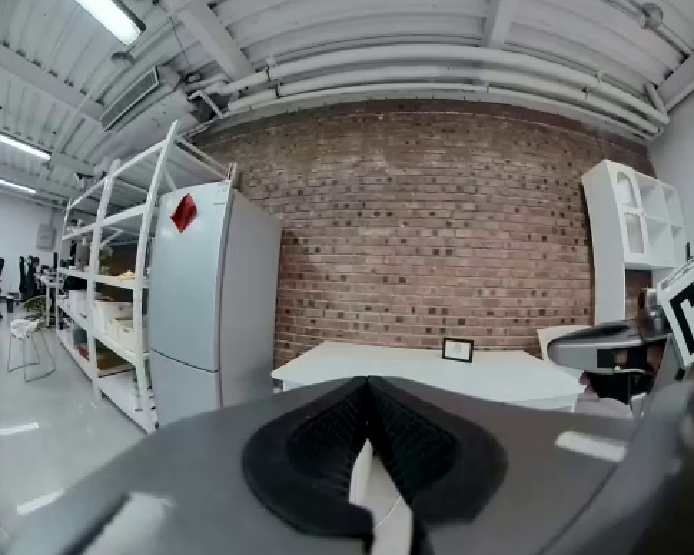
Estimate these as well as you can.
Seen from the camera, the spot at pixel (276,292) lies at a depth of 147.2 cm.
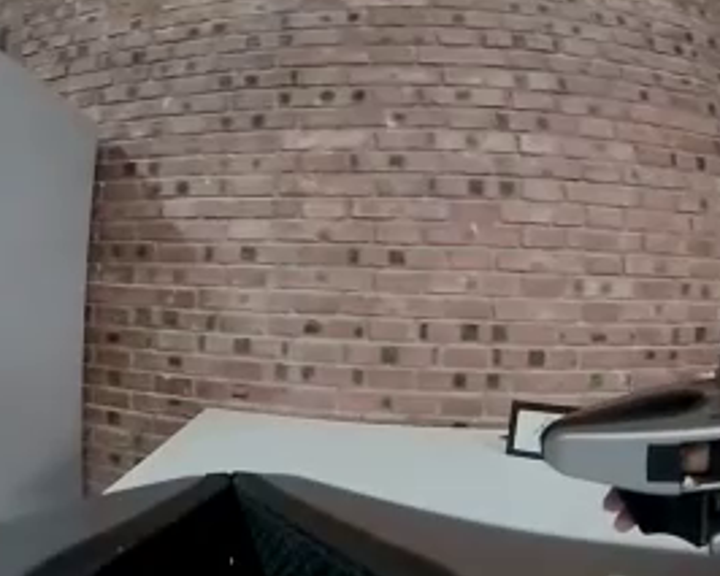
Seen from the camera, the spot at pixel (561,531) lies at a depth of 55.4 cm.
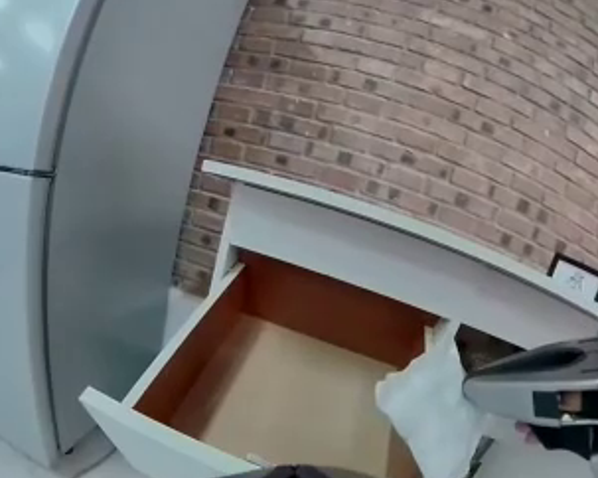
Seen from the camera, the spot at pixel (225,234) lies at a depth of 40.3 cm.
